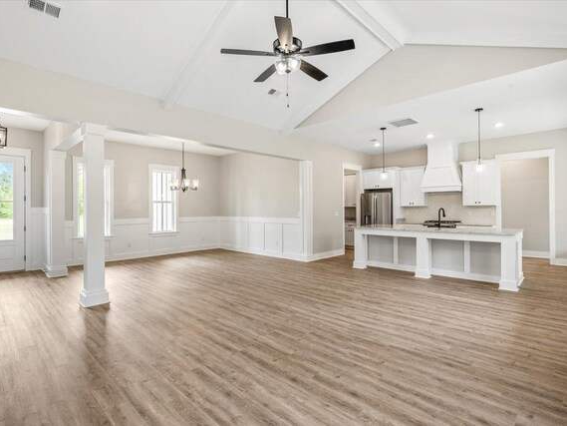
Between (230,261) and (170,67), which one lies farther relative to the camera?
(230,261)

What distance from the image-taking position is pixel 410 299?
4.22 metres

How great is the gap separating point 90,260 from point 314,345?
318 centimetres

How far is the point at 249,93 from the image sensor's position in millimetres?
5138

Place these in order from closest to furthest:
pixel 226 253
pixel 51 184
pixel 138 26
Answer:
pixel 138 26, pixel 51 184, pixel 226 253

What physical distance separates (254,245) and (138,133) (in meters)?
5.07

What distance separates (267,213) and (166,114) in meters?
4.33

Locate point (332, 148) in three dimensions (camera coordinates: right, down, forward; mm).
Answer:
(1284, -1703, 8022)

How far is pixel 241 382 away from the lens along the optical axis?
7.44ft

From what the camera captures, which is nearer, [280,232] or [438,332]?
[438,332]

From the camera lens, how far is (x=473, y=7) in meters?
3.44

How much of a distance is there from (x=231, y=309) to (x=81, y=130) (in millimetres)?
3183

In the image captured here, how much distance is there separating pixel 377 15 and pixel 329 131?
2913 mm

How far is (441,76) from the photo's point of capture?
4282mm

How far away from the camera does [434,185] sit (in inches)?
296

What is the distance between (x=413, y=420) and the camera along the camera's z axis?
1822 millimetres

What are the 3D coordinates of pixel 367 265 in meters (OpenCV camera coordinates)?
(1.81, 1.15, 6.60)

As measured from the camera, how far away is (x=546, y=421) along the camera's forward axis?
181 centimetres

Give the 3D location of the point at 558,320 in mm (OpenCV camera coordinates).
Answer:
(3054, 1196, 3380)

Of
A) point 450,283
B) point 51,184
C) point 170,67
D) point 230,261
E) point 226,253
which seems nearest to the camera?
point 170,67

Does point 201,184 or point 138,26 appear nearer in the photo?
point 138,26

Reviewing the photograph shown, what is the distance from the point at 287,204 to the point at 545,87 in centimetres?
543

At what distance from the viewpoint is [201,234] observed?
382 inches
